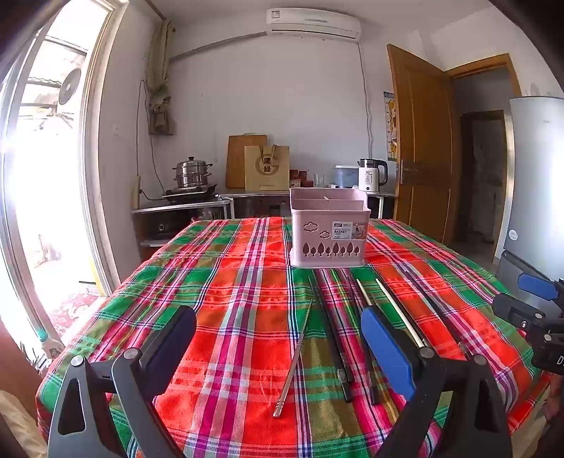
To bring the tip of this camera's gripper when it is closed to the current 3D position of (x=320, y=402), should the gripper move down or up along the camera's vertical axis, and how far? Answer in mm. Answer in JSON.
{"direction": "down", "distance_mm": 103}

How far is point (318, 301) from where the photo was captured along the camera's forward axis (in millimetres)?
300

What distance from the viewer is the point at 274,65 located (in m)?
1.375

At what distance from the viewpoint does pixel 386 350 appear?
7.6 centimetres

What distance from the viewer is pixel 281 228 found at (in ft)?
2.114

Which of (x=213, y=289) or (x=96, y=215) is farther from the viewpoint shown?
(x=96, y=215)

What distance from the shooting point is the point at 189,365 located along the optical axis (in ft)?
0.610

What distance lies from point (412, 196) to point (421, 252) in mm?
1195

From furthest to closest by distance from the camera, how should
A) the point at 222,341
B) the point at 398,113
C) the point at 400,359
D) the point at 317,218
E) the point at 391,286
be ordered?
the point at 398,113 > the point at 317,218 > the point at 391,286 > the point at 222,341 > the point at 400,359

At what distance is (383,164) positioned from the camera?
127.6 centimetres

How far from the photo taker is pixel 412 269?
0.369 metres

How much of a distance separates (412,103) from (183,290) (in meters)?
1.790

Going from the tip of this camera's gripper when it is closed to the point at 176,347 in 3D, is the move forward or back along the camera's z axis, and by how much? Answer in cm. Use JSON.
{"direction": "back", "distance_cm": 5.3}

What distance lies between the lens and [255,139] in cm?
158.0

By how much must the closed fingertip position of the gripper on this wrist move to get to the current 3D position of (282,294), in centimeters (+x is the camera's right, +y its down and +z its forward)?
(0.4, 3.8, 19.3)

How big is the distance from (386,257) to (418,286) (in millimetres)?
120

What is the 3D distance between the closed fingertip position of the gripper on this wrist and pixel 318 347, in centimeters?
12.5

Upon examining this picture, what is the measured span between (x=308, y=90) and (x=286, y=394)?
197.0cm

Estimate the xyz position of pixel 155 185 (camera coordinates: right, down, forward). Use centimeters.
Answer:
(-104.0, -51.4, 154.8)

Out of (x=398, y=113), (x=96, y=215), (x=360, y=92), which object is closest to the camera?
(x=96, y=215)

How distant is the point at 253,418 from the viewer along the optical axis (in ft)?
0.455

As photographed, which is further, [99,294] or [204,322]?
[99,294]

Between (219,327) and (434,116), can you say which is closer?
(219,327)

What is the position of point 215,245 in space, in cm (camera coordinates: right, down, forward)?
(-15.7, -0.3, 51.9)

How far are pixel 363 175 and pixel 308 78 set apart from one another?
101.0 centimetres

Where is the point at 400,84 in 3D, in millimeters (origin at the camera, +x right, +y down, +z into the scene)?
(884, -1184, 1052)

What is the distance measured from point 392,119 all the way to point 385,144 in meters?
0.277
